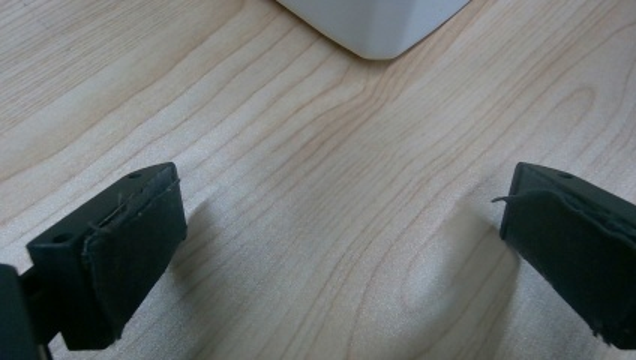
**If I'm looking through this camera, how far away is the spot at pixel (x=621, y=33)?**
approximately 12.9 cm

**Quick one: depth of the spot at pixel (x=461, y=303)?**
approximately 9.2 cm

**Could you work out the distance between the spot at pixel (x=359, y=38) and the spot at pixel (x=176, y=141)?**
approximately 7.2 cm

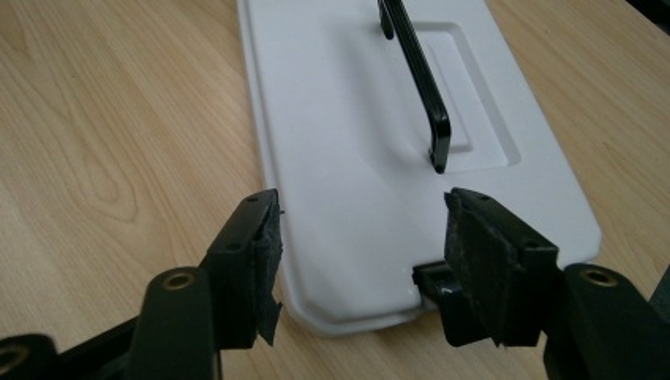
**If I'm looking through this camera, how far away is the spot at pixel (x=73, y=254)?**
approximately 15.5 cm

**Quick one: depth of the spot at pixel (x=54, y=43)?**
approximately 19.5 cm

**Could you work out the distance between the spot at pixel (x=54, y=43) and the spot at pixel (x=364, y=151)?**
approximately 18.8 cm

